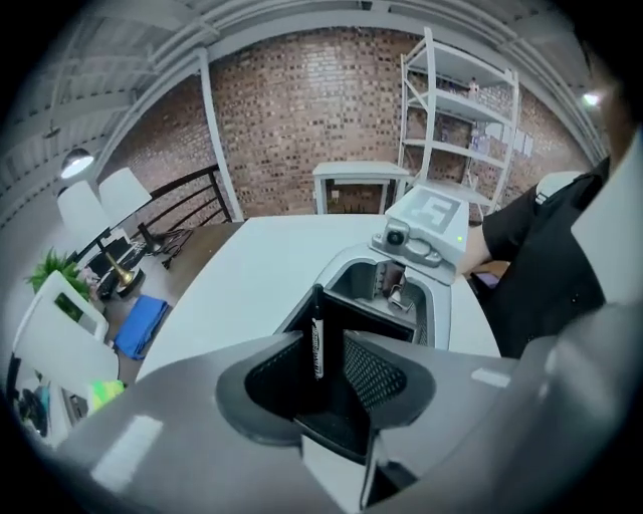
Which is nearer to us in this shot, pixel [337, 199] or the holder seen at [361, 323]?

The holder seen at [361, 323], by the look of it.

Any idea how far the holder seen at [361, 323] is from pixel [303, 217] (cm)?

Close to 43 centimetres.

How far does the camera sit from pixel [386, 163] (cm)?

Depth: 148 centimetres.

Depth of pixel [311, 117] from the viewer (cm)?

Depth: 132 centimetres.

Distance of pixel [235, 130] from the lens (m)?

Somewhere near 1.41 metres.

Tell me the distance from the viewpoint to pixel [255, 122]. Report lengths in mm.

Looks like 1366 millimetres.

